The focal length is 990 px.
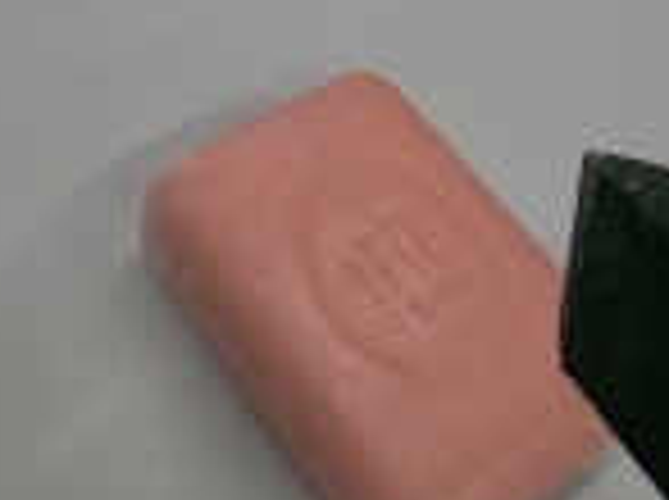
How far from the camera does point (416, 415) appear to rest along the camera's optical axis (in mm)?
158

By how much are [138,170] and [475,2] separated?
9.3 centimetres

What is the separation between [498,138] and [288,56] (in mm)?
48

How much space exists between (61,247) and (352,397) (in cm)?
6.5

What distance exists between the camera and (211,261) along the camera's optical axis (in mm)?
166

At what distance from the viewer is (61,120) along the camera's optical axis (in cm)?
19.7

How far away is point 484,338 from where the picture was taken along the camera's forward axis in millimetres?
166

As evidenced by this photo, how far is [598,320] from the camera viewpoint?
0.334ft

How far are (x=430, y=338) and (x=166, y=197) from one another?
49 millimetres

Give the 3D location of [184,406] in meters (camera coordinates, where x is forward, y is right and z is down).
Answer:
(0.177, -0.027, 0.028)

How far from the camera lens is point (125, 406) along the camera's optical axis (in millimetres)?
174

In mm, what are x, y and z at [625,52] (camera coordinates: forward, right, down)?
(242, 65, -46)

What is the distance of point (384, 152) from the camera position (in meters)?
0.178

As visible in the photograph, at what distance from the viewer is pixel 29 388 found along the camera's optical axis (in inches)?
6.73

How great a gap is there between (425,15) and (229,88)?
0.052m

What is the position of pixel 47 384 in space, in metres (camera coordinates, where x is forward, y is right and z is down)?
(0.172, -0.051, 0.024)

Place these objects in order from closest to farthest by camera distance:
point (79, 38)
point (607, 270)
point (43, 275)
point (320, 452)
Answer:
1. point (607, 270)
2. point (320, 452)
3. point (43, 275)
4. point (79, 38)

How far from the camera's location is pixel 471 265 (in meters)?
0.171

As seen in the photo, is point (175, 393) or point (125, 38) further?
point (125, 38)

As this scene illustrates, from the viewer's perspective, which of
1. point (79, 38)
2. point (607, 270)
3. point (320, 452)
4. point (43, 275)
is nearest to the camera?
point (607, 270)

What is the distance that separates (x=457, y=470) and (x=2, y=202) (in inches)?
3.78

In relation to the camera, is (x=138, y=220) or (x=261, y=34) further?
(x=261, y=34)
